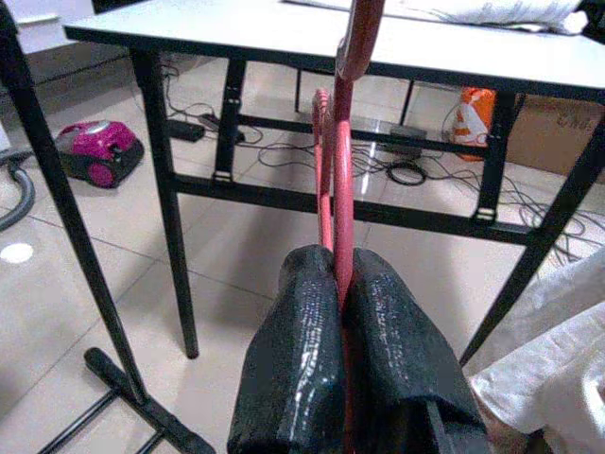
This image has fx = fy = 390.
The surface at (206, 429) sits 0.714 metres from the camera.
The direct distance between the surface at (206, 429) and the surface at (225, 272) works out to 0.399 metres.
The camera sees the surface at (490, 143) at a depth of 0.604 metres.
A straight line from the surface at (111, 142) to the surface at (84, 148) would be 0.077 metres long.
Seen from the camera, the surface at (395, 295) lies at a depth of 0.070 metres.
The surface at (490, 143) and the surface at (95, 337) sit about 0.881 metres from each other.
Looking through the camera, the surface at (95, 337) is about 0.843 metres away.
